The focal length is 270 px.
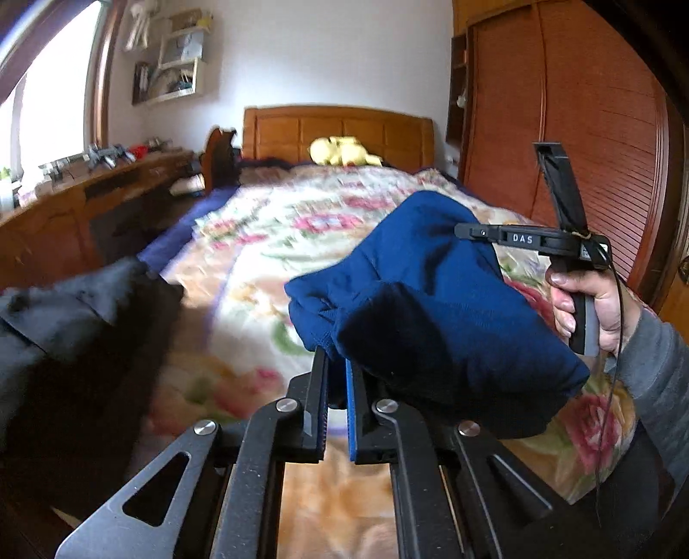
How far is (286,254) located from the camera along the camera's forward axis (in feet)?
1.822

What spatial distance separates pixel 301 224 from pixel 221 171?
771 millimetres

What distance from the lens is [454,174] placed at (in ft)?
5.878

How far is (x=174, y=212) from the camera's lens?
3.510 feet

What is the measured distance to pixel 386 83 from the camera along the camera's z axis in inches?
58.51

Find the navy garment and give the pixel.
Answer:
(430, 310)

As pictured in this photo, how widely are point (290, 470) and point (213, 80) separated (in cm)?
215.0

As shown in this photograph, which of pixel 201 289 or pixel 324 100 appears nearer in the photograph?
pixel 201 289

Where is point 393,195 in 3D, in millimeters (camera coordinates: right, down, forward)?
(265, -445, 1182)

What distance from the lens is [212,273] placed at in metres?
0.472

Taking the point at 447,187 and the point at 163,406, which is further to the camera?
the point at 447,187

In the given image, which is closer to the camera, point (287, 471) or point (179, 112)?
point (287, 471)

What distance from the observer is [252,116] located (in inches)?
57.68

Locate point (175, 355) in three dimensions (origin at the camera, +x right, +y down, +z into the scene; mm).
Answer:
(-206, 83, 285)

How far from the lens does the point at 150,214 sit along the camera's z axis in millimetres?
1093

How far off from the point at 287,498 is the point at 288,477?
0.060ft

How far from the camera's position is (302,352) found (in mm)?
315

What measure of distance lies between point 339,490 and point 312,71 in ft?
6.863
